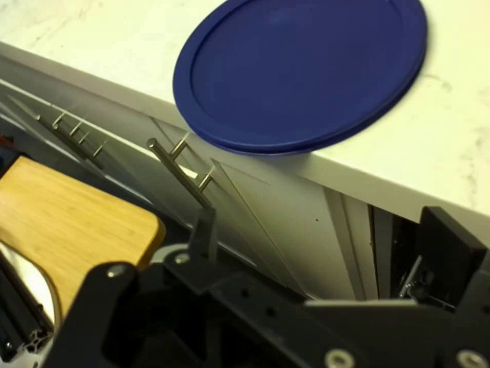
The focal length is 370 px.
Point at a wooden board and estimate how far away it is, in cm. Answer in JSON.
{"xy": [73, 228], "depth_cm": 46.0}
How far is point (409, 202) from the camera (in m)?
0.212
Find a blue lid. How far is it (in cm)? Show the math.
Location: (295, 69)
Edges: (174, 77), (414, 77)
Apparent size = 414 − 174 = 240 px
Real size ≈ 17.4 cm
Distance = focal length × real size ÷ apparent size = 370 × 17.4 ÷ 240 = 26.8 cm
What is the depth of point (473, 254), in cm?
12.5
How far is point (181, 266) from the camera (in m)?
0.111
